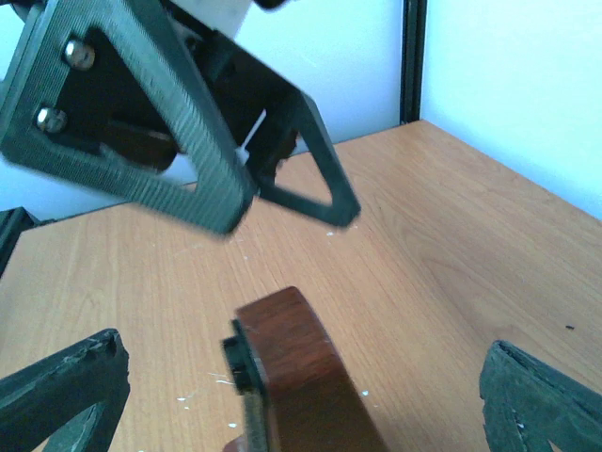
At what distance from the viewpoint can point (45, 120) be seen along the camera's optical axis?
0.349 feet

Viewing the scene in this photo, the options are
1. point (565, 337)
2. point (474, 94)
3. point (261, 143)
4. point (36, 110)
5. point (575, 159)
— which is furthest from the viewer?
point (474, 94)

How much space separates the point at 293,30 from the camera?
0.60m

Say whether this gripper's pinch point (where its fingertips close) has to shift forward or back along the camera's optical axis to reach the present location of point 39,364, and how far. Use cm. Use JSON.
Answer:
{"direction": "back", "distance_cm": 2.4}

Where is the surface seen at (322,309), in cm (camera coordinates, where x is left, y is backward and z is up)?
(-2.2, -37.2, -8.6)

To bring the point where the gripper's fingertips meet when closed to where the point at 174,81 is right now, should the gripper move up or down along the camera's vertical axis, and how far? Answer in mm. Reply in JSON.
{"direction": "up", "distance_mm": 69}

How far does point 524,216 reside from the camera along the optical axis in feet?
1.45

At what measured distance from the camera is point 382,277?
39.6cm

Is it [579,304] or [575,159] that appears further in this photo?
[575,159]

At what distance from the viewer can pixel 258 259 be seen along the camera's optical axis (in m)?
0.44

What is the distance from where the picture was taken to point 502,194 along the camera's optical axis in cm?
48.1

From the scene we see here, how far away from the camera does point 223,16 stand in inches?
6.25

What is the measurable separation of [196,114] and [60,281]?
0.47 meters

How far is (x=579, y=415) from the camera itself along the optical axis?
6.2 cm

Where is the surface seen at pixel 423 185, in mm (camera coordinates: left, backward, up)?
(-174, -520, 54)

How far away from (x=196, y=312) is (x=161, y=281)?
0.242 ft

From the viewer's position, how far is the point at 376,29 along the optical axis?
0.64 metres

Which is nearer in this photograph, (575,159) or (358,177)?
(575,159)

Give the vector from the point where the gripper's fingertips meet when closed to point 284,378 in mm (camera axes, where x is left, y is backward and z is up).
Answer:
(6, -14, -13)

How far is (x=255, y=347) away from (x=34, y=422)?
0.06 m

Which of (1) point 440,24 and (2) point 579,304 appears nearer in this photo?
(2) point 579,304

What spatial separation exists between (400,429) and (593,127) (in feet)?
1.26

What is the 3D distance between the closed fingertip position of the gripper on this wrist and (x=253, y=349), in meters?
0.03

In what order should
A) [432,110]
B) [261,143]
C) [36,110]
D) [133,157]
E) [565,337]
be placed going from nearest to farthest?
[36,110] → [133,157] → [261,143] → [565,337] → [432,110]

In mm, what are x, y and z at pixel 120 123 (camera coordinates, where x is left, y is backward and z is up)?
(67, -135, 37)

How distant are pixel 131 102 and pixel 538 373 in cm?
14.8

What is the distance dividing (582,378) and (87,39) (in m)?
0.38
